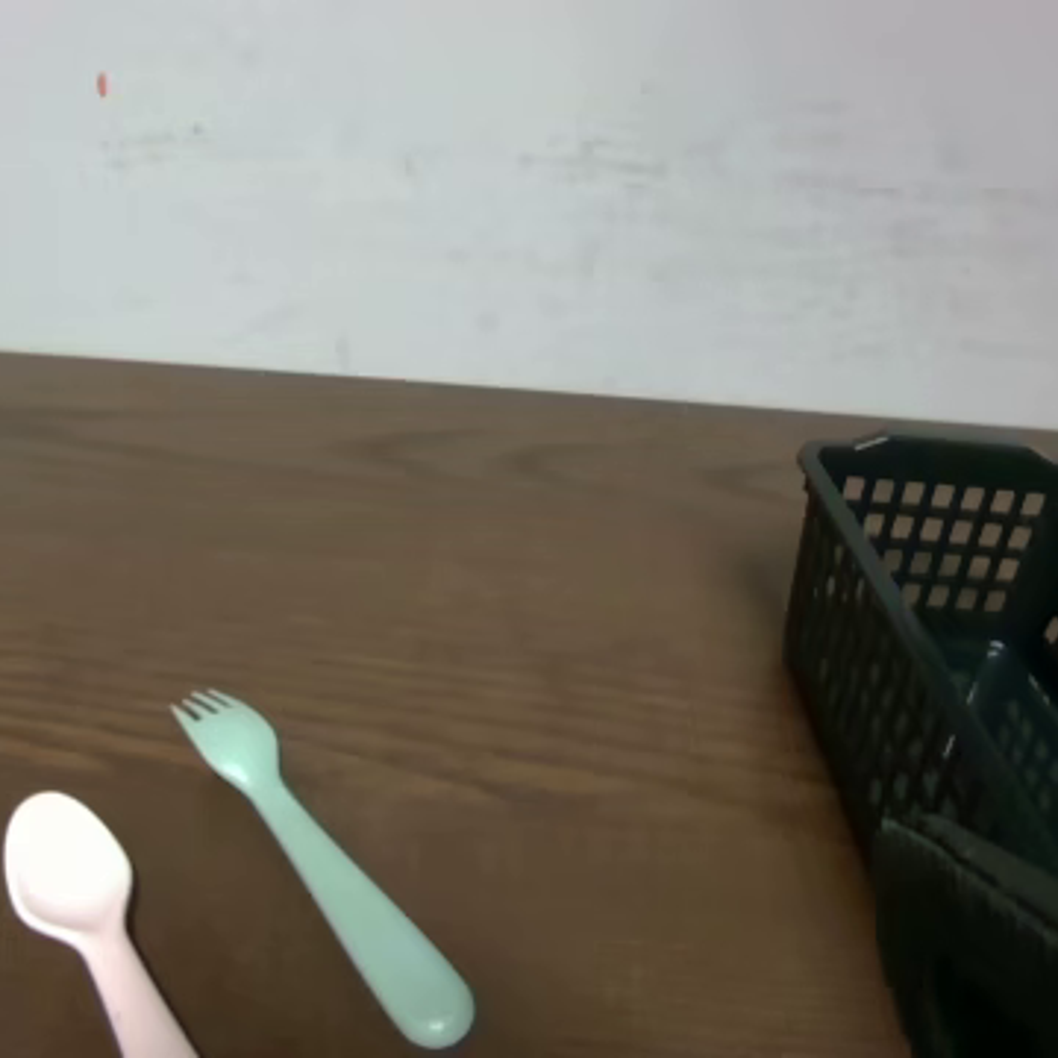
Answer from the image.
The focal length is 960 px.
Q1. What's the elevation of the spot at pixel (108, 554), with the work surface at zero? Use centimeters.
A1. about 0.0 centimetres

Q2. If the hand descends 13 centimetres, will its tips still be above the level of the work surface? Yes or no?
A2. yes

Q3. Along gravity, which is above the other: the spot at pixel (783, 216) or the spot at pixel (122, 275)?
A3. the spot at pixel (783, 216)

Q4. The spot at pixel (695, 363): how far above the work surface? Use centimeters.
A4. about 2.6 centimetres

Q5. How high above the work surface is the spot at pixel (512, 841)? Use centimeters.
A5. about 0.0 centimetres

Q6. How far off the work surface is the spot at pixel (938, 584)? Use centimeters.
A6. about 3.1 centimetres

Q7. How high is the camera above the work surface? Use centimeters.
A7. about 24.7 centimetres

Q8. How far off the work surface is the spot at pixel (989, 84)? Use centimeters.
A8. about 20.0 centimetres

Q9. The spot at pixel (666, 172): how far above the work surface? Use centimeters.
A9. about 14.1 centimetres

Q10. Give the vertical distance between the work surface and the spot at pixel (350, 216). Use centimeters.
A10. about 10.2 centimetres

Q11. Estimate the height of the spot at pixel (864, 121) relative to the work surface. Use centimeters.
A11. about 17.7 centimetres

